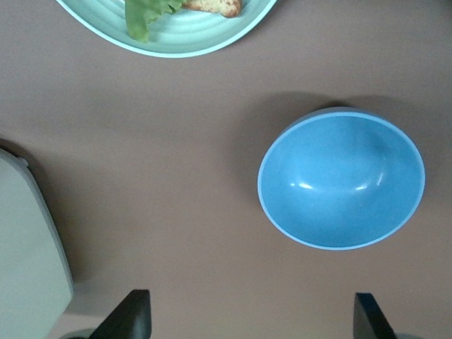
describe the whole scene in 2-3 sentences A glossy blue bowl sits empty on a plain beige-grey surface, with part of a pale green plate holding a leafy green piece and a browned food item at the top edge. A flat pale green object with a rounded corner is cut off at the left. Two dark gripper fingers poke in at the bottom.
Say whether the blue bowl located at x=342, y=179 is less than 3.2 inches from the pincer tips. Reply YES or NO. NO.
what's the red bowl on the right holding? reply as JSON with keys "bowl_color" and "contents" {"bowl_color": "blue, not red", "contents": "nothing, it's empty"}
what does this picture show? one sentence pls A view from above of a tabletop with dishes and a bit of food on it, with the dark tips of a gripper at the bottom edge.
